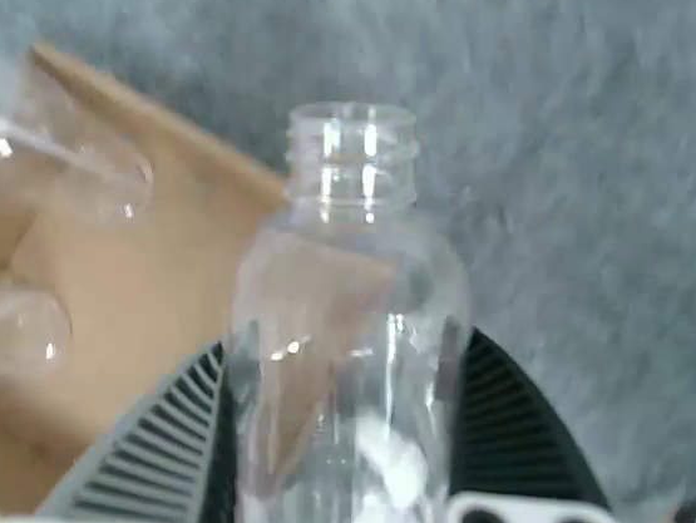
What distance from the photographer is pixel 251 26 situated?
24.1 centimetres

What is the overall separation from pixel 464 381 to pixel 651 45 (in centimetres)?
17.4

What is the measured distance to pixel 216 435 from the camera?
11.4 cm

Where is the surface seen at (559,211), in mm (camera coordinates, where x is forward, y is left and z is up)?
(228, -84, 20)

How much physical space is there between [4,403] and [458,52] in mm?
248

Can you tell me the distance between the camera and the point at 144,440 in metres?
0.109

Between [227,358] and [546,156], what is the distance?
15.6cm

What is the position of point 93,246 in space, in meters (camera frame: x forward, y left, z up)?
(0.249, 0.113, 0.007)

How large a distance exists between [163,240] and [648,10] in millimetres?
218

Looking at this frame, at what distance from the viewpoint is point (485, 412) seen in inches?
4.71

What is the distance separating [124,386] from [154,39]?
151mm

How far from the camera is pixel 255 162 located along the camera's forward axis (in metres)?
0.238

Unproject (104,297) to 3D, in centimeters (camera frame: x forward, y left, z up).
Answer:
(24.8, 10.7, -1.6)

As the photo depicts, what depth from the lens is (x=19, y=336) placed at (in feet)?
0.820

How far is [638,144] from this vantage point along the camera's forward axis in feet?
0.742

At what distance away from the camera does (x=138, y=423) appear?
11.3cm

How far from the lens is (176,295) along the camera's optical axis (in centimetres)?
24.5
